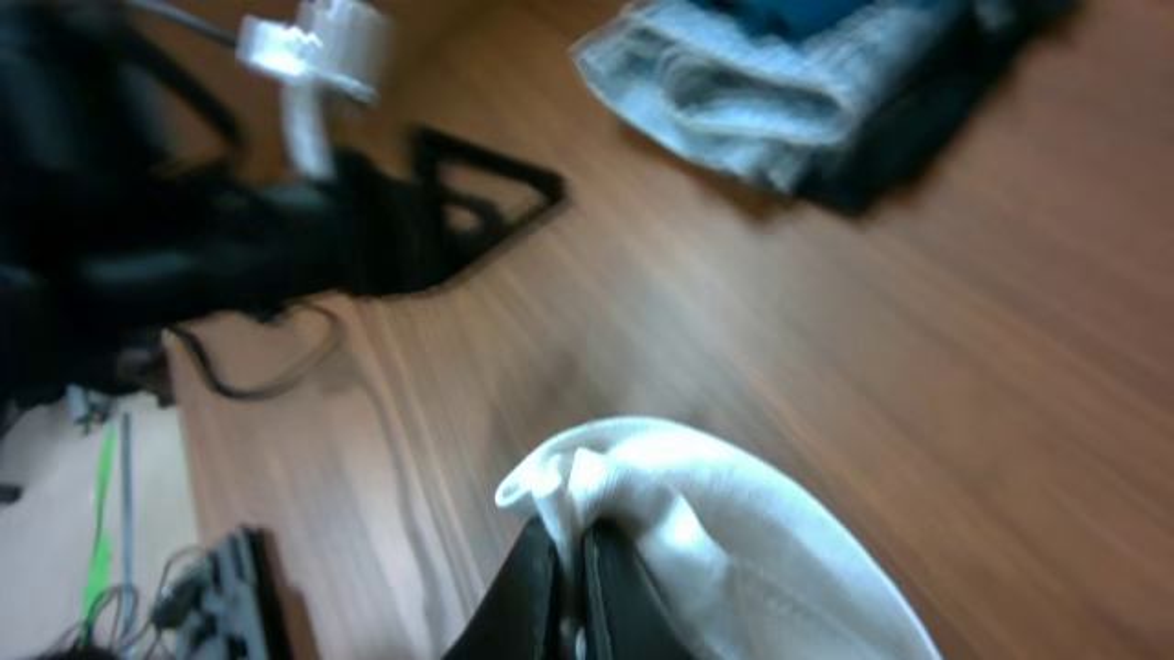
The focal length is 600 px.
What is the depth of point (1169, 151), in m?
0.350
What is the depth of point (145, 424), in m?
1.714
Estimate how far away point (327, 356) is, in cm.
51.1
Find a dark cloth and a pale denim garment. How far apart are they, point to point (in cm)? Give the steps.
Dark cloth: pixel (914, 121), depth ~ 38.9 cm
Pale denim garment: pixel (753, 101), depth ~ 41.3 cm
Gap in the image plane ~ 10.2 cm
Depth gap = 41.3 - 38.9 = 2.4 cm
Total distance = sqrt(gap in the image plane**2 + depth gap**2) = sqrt(10.2**2 + 2.4**2) = 10.5 cm
